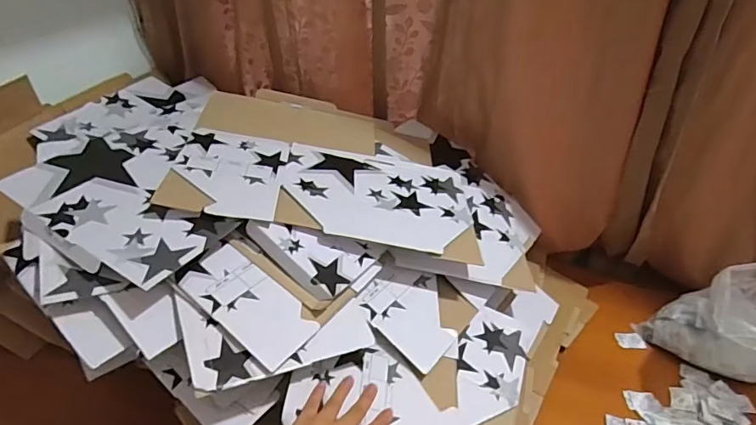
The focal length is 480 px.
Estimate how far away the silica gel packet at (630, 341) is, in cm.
77.1
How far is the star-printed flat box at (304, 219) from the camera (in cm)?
68.1
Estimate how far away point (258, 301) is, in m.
0.538
